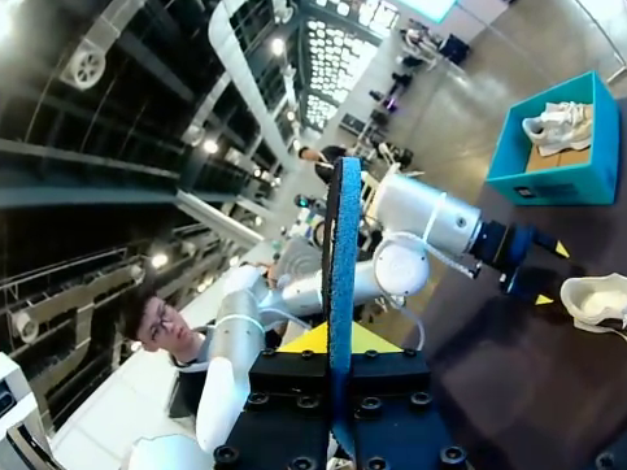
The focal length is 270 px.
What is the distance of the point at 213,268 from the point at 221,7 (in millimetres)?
6492

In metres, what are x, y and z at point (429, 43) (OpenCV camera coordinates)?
(2.749, -4.757, 5.107)

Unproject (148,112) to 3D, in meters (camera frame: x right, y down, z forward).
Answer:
(-3.524, -2.475, 4.546)

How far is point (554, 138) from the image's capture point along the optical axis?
1.582ft

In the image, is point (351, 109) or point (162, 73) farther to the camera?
point (351, 109)

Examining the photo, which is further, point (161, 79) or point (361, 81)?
point (361, 81)

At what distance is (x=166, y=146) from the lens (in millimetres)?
5652

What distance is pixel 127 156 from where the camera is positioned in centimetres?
469.4

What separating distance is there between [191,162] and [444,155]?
601.8 centimetres

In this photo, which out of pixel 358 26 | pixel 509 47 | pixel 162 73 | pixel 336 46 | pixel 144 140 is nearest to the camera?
pixel 509 47

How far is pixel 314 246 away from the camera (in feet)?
11.255

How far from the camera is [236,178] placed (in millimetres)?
7804

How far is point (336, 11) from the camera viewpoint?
5505 millimetres

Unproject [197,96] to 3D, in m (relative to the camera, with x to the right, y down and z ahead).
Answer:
(-2.810, -3.191, 5.458)

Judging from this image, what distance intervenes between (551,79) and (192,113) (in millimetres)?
6674

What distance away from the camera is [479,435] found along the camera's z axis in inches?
15.67

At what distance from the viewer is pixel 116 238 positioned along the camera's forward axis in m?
5.028

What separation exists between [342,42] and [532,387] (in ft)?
26.753

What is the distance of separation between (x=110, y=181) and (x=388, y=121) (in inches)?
274.00

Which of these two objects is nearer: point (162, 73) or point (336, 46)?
point (162, 73)

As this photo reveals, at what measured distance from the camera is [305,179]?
708.0cm

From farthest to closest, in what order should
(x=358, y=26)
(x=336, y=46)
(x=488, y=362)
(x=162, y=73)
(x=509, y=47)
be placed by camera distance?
(x=336, y=46)
(x=358, y=26)
(x=162, y=73)
(x=509, y=47)
(x=488, y=362)

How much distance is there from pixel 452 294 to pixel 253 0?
6.661 metres
